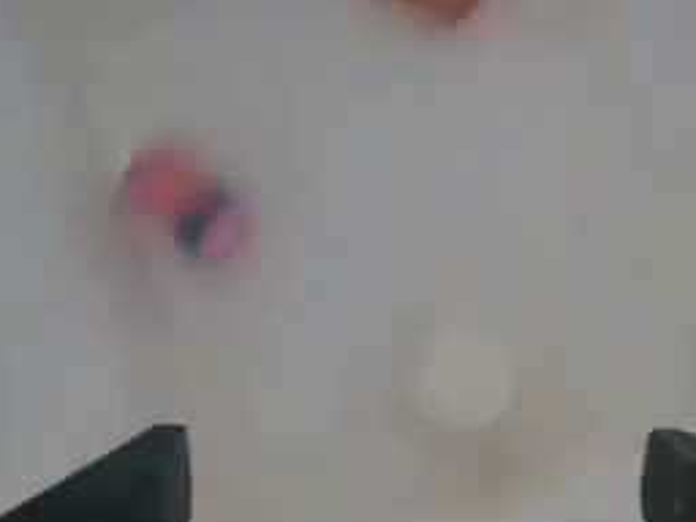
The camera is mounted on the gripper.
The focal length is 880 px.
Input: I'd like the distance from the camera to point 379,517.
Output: I'd estimate 430 millimeters.
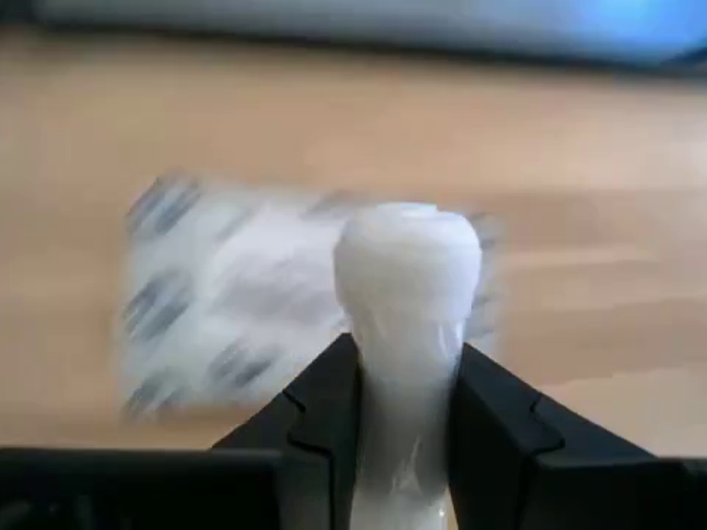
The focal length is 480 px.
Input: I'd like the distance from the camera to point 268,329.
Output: I'd estimate 284 millimeters.
